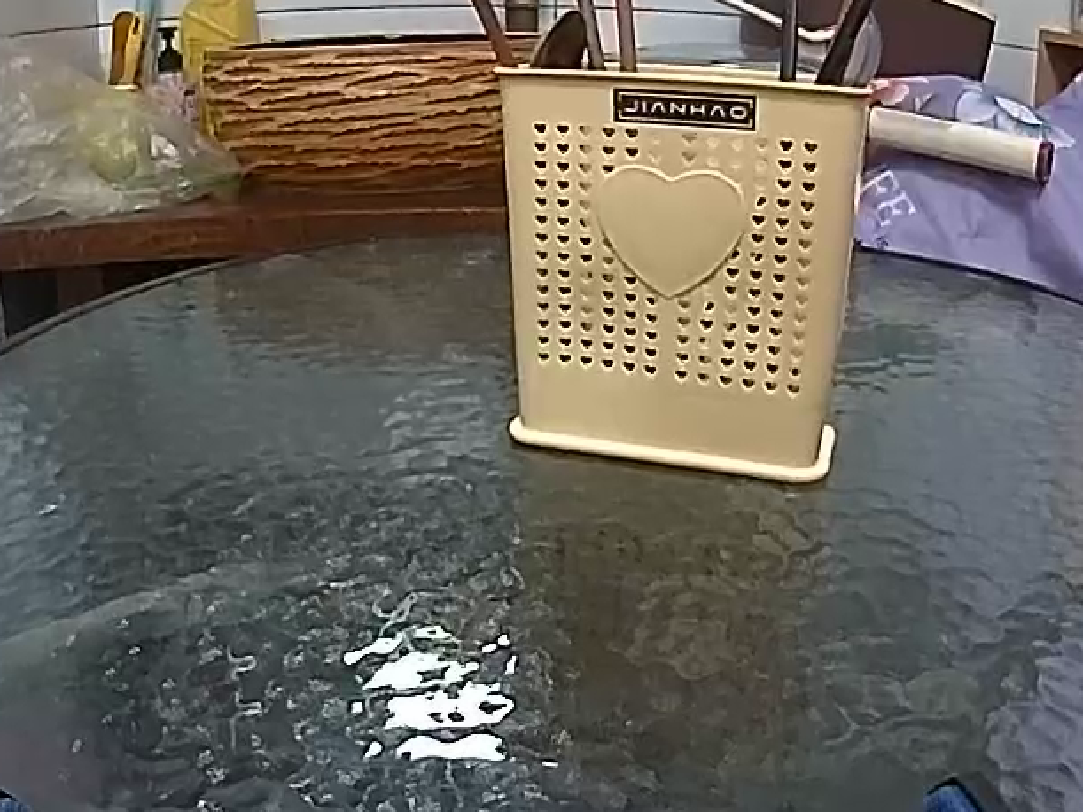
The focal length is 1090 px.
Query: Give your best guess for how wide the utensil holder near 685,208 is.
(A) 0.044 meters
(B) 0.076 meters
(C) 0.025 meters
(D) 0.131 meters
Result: (D)
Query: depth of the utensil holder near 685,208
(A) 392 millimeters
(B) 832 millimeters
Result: (A)
